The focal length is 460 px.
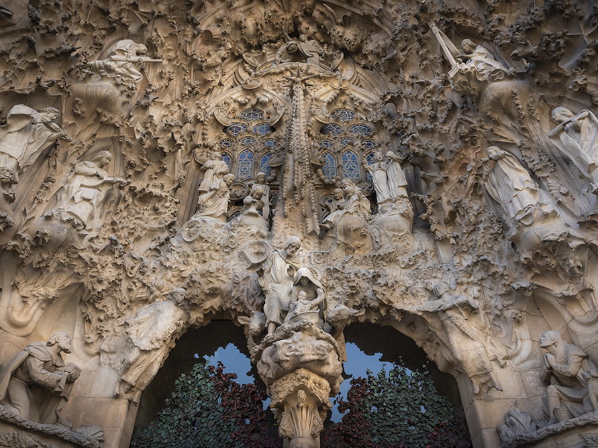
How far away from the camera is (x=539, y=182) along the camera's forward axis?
6.18m

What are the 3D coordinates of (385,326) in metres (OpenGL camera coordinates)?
(1.33, -1.57, -6.96)

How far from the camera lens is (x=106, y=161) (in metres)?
6.86

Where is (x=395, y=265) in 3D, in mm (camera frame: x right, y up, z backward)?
(1409, -611, -6622)

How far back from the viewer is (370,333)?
7.10 meters

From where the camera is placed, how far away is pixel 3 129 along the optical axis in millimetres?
5855

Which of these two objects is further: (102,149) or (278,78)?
(278,78)

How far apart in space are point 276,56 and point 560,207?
7.82m

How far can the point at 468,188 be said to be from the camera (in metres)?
6.77

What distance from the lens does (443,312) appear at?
5.87 meters

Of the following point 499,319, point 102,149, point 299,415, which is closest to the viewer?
point 299,415

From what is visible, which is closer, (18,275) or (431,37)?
(18,275)

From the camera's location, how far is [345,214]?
22.8 feet

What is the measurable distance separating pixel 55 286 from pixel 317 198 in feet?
14.0

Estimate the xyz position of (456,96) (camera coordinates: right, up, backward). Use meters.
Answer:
(2.61, 2.12, -7.52)

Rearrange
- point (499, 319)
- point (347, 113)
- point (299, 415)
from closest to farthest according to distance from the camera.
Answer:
point (299, 415) < point (499, 319) < point (347, 113)

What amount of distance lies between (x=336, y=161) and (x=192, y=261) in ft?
12.8

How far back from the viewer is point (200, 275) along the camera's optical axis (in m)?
6.46

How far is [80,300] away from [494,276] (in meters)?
5.57

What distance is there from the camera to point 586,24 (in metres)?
6.27

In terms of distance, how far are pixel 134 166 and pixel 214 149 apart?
2.19 metres

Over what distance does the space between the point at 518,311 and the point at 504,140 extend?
2.52 m

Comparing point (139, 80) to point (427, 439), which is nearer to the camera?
point (427, 439)
